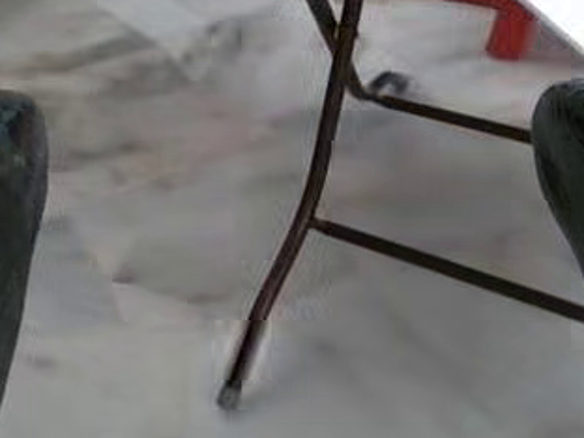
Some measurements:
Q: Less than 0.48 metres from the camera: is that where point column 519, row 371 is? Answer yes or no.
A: no
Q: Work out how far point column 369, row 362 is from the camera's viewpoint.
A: It's roughly 0.939 metres from the lens.
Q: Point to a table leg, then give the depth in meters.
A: column 306, row 219, 0.892 metres
